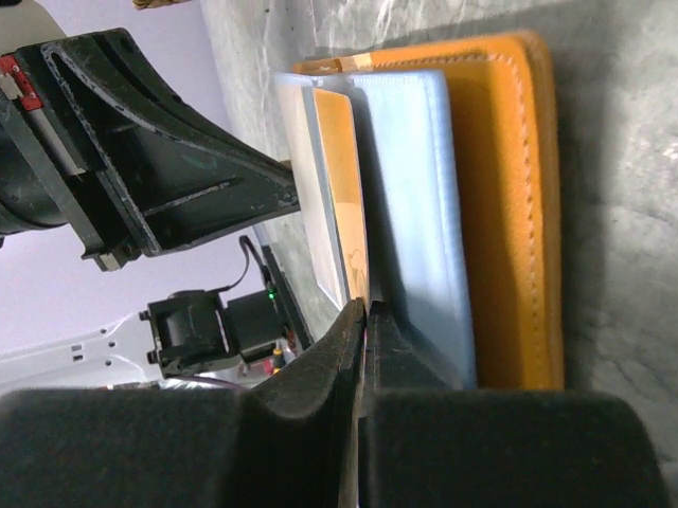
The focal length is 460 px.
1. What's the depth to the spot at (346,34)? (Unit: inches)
Around 5.5 inches.
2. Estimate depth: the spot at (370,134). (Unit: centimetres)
The camera is 10.9 centimetres from the spot at (370,134).
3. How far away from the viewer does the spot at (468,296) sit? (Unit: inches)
That's 3.3 inches.
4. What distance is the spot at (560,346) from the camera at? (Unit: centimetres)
7.6 centimetres.
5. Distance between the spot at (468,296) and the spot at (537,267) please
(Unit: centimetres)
About 1.8 centimetres apart.
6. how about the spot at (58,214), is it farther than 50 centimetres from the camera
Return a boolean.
false
